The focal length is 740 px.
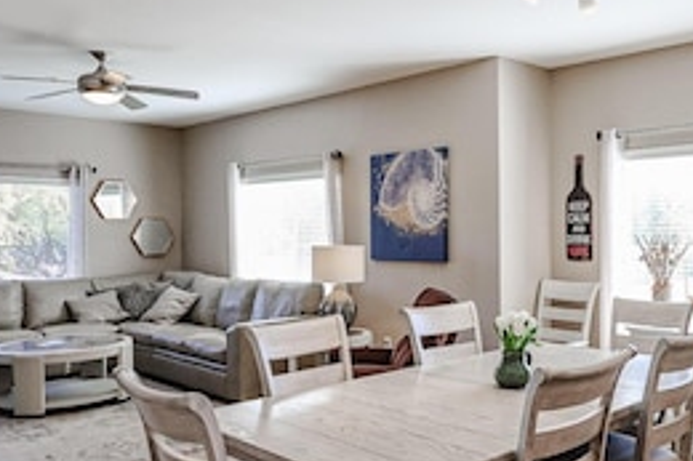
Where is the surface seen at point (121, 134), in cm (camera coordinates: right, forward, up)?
(-229, 840, 102)

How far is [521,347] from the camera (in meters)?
2.81

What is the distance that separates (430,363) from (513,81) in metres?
2.46

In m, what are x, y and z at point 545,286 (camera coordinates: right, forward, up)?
(1.42, 5.04, -0.39)

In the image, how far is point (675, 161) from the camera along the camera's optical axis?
4518 millimetres

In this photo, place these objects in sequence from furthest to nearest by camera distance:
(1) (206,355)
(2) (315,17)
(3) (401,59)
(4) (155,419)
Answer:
(1) (206,355), (3) (401,59), (2) (315,17), (4) (155,419)

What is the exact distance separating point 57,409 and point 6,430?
465mm

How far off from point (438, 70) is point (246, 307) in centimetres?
283

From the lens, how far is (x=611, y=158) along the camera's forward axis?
15.7 ft

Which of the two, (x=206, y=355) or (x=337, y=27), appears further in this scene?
(x=206, y=355)

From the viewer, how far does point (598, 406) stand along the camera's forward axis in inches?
87.6

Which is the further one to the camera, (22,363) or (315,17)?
(22,363)

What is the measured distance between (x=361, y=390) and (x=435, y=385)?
299 mm

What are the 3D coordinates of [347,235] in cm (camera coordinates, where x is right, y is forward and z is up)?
(7, 638, -5)

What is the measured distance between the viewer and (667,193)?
4568 mm

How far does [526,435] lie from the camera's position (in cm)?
197

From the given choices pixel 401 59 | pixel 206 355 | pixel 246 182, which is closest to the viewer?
pixel 401 59

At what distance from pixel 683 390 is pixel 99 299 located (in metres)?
6.15

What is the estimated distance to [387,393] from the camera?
110 inches

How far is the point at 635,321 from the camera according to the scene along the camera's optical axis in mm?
3496

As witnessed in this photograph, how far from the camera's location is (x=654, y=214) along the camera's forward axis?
4639 millimetres

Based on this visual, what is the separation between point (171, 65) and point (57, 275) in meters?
3.36

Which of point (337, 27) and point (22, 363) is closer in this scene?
point (337, 27)
